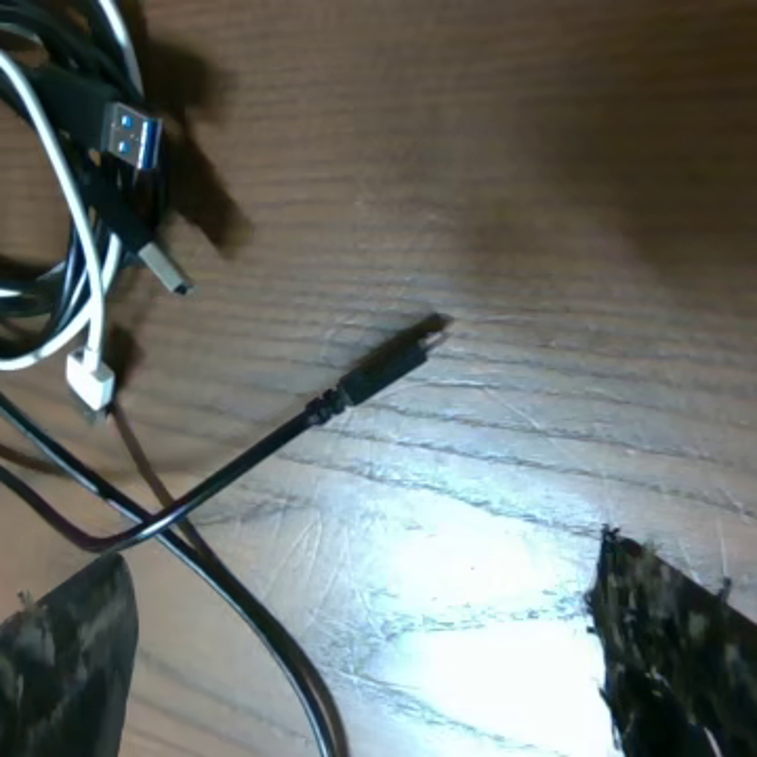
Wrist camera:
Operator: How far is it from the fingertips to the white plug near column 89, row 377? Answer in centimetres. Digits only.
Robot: 12.8
